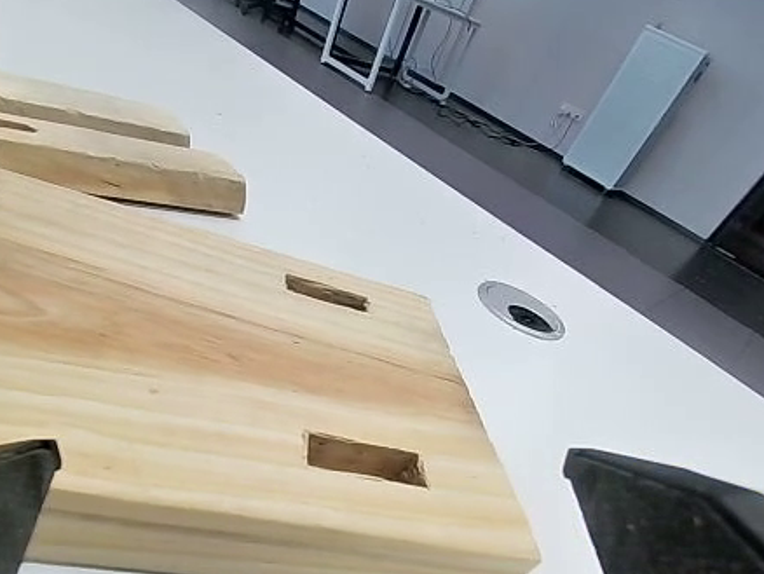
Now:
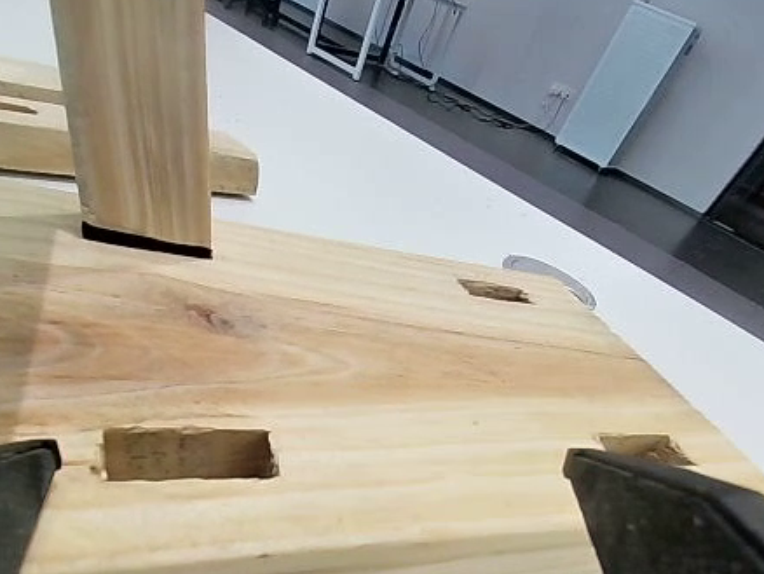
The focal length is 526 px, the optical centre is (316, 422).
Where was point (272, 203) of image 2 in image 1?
[256, 222]
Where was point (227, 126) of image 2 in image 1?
[215, 146]
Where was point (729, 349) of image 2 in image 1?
[688, 378]
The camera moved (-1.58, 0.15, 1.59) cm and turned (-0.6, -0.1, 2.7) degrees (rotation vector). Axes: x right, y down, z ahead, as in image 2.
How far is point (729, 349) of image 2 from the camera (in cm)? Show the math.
Same point in image 1: (688, 378)
Lens distortion: small
With the camera's turn undone = (688, 378) rotated by (0.6, 0.1, -2.7) degrees = (687, 355)
Parallax in x = 687 - 729 = -42 px
Pixels from centre = 687 - 316 = 371 px
Depth = (focal length × move right - pixels from centre × move ahead) / parallax = (526 × (-1.58) - 371 × 1.59) / (-42) = (-831.08 - 589.89) / (-42) = -1420.97 / (-42) = 33.8 cm
